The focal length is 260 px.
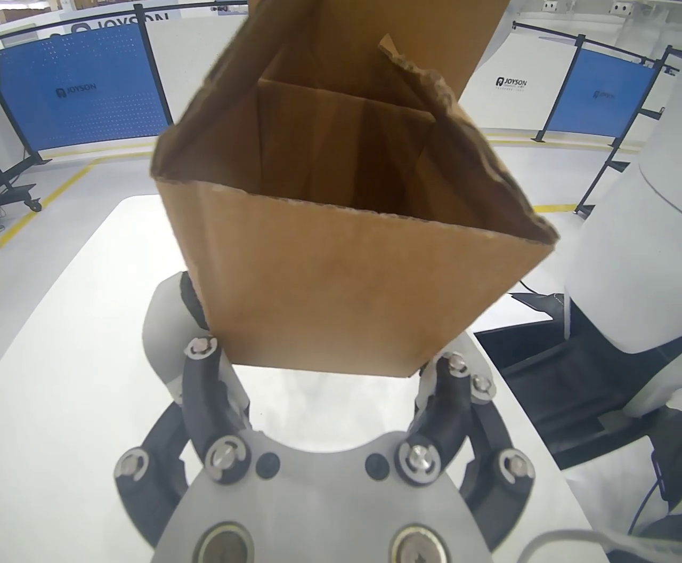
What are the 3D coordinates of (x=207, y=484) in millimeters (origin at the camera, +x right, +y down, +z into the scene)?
(-26, 44, 55)

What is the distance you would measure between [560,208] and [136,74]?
3.810 meters

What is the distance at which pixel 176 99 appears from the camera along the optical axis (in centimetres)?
239.6

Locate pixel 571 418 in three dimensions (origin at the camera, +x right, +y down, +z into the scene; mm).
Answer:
(530, 284, 509)

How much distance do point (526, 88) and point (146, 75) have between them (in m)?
3.880

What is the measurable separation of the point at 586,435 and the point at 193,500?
0.854m

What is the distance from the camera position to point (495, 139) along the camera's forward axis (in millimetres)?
2873

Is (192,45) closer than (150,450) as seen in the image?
No

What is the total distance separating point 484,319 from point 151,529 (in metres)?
0.773

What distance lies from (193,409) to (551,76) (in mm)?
4151

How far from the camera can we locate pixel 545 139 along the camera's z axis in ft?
9.491

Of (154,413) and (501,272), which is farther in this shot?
(154,413)

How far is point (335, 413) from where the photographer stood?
0.835 ft

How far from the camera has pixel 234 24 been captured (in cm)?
204.8

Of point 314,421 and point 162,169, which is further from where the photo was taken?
point 314,421

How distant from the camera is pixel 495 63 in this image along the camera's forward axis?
243.1cm

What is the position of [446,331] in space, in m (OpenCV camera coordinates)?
(0.039, 0.015, 0.083)

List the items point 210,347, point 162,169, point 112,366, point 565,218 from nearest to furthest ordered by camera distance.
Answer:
1. point 162,169
2. point 210,347
3. point 112,366
4. point 565,218

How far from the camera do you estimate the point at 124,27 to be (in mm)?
1919

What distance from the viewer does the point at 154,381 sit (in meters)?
0.265

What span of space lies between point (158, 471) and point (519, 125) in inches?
163.59

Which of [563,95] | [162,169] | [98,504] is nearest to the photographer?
[162,169]

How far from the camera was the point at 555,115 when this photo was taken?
2768 millimetres
